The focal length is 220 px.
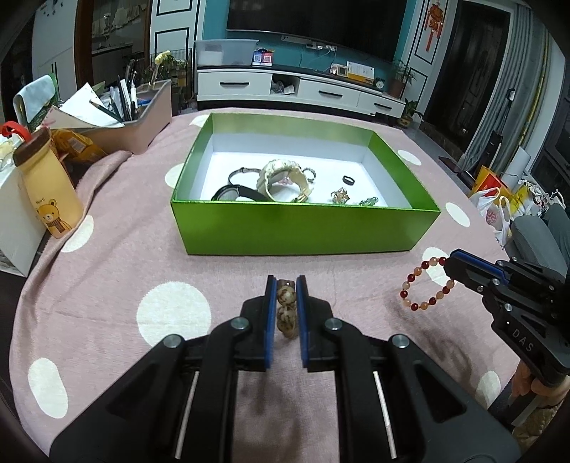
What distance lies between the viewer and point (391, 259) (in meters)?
0.244

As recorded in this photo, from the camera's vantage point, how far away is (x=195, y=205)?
159 millimetres

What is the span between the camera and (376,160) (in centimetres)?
33.6

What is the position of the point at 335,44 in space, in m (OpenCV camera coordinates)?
(0.470, -1.687, 1.480)

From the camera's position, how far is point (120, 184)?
25.9 centimetres

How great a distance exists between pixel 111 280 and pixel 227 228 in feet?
0.461

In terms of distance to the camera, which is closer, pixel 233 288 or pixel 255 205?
pixel 255 205

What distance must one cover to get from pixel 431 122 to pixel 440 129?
16.7cm

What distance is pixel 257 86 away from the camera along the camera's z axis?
1.504 m

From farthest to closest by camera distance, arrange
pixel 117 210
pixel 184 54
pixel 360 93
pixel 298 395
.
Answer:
pixel 360 93
pixel 184 54
pixel 117 210
pixel 298 395

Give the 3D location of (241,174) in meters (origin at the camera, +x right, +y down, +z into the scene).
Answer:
(-0.063, -0.074, 0.305)

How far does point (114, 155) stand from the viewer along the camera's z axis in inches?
10.76

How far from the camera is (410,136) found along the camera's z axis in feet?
6.623

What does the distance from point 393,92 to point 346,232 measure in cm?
247.1

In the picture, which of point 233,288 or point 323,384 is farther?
point 233,288

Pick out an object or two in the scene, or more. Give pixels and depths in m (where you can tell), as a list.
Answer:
- brown wooden bead bracelet [287,306]
- black ring [348,180]
- black band [231,192]
- cream watch [284,173]: 0.264 m
- open green box [302,231]: 0.197 m
- yellow bear bottle [50,192]

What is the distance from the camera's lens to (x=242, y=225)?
0.182m

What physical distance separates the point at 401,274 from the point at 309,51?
7.073 feet
